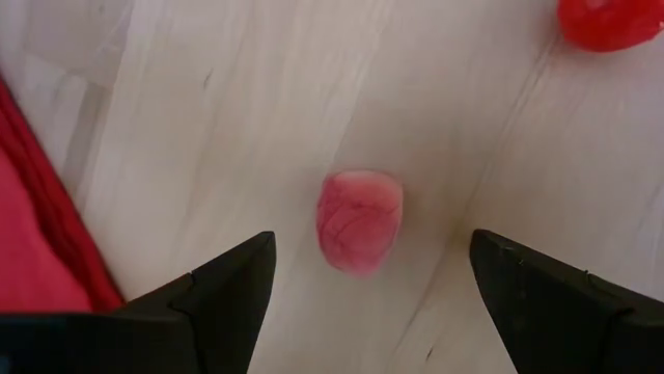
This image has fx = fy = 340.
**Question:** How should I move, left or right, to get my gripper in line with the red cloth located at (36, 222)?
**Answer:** Left

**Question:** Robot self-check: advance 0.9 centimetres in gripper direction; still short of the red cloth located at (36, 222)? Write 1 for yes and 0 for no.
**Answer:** 1

